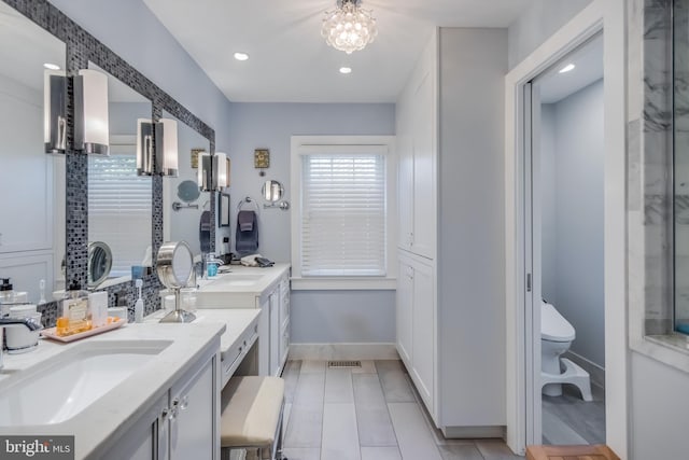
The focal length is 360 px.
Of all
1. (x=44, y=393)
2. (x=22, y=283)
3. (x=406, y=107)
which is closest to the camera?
(x=44, y=393)

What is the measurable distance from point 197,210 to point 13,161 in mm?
1563

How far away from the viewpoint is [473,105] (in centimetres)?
223

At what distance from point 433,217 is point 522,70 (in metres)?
0.97

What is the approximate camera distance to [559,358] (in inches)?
111

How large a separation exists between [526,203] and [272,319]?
188 cm

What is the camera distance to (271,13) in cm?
208

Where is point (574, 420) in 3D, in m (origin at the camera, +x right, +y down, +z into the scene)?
(1.57, 1.30, 2.46)

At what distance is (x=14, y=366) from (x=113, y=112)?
119cm

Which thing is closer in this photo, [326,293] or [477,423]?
[477,423]

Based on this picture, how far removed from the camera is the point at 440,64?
7.34 feet

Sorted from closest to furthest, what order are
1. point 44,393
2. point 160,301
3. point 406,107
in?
1. point 44,393
2. point 160,301
3. point 406,107

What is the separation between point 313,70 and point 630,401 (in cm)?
278

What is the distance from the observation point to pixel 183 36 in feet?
7.59

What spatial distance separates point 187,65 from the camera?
2570 mm

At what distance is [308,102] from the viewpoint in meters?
3.66

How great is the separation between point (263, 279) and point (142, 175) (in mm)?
1089

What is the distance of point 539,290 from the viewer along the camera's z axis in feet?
7.00

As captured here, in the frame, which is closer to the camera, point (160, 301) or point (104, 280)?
point (104, 280)

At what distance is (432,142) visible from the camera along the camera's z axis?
2.34 m

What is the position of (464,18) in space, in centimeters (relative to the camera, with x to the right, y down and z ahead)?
(72, -126, 214)

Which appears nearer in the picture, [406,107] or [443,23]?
[443,23]

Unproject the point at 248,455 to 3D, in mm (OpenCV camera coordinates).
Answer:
(-415, 968, 1546)
